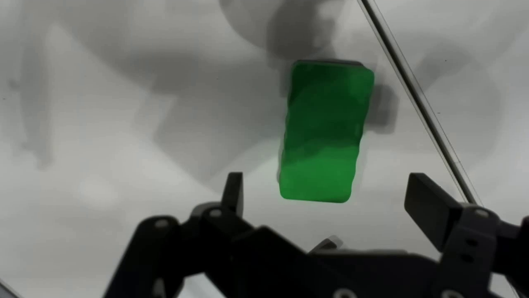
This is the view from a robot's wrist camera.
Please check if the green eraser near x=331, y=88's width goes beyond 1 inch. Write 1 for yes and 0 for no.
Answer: 1
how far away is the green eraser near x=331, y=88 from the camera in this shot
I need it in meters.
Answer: 0.198 meters.
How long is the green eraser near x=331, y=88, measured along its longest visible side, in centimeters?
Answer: 9.9 centimeters.
